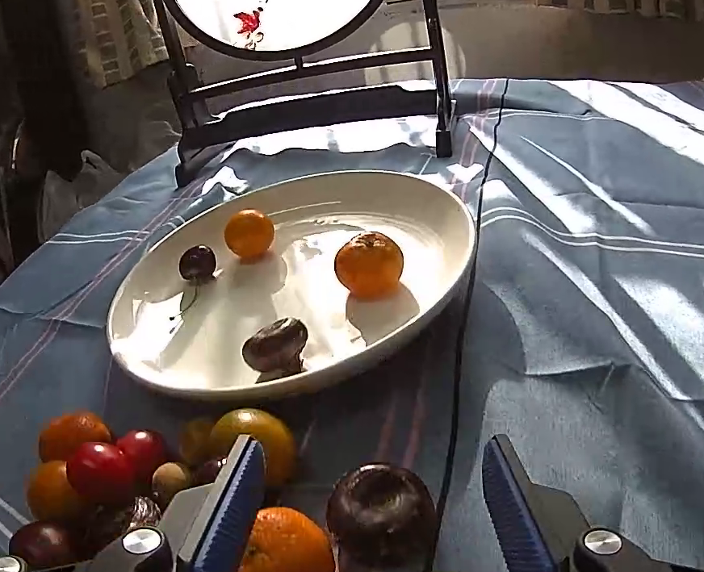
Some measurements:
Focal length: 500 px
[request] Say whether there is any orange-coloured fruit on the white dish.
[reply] Yes, there is
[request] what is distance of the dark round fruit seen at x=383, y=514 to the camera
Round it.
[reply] 18 centimeters
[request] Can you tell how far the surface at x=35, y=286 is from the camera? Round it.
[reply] 46 centimeters
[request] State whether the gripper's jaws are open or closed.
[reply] The gripper's jaws are open.
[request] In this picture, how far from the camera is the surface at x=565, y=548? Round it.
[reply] 7 centimeters
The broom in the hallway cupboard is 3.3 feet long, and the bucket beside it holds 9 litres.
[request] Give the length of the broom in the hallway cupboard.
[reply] The broom in the hallway cupboard is 3.3 feet long.
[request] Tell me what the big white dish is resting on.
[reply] A blue tablecloth
